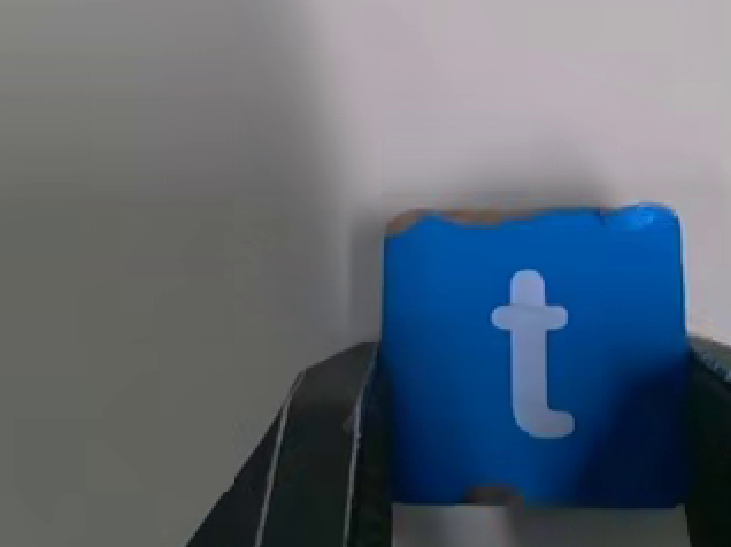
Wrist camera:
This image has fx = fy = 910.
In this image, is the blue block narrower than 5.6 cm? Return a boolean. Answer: true
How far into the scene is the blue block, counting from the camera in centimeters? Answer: 9.5
